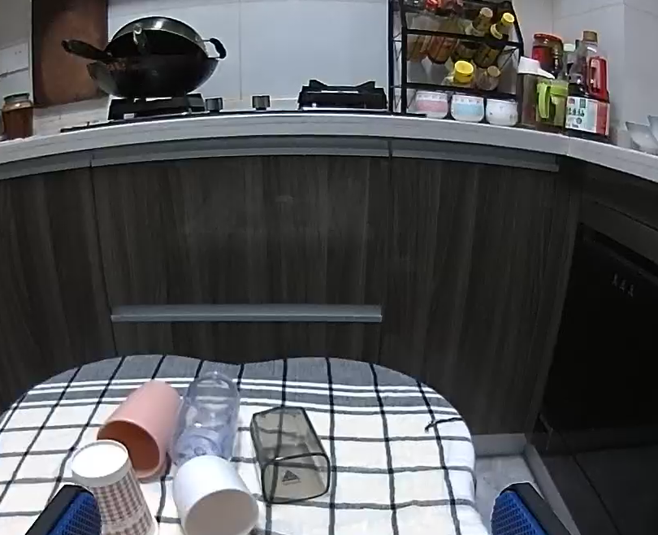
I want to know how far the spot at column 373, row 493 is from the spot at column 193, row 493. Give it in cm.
18.4 centimetres
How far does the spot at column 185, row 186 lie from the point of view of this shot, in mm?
955 millimetres
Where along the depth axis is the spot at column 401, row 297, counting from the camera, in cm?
104.3 centimetres
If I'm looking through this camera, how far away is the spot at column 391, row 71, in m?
1.420 metres
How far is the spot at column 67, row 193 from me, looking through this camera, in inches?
37.0 inches
